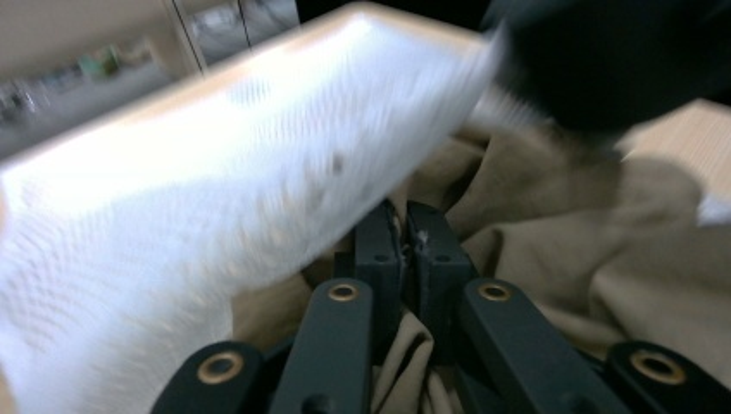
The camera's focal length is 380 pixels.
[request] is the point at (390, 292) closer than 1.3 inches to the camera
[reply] No.
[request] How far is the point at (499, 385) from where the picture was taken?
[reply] ~2.3 inches.
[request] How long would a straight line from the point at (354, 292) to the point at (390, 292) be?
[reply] ~0.5 inches.
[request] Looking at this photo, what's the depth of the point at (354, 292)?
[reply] ~2.8 inches.
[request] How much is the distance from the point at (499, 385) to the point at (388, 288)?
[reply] ~1.2 inches.
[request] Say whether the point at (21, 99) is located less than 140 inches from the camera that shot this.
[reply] Yes.
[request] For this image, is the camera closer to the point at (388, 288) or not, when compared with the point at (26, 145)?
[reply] Yes.
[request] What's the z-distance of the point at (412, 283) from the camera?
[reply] ~3.5 inches.
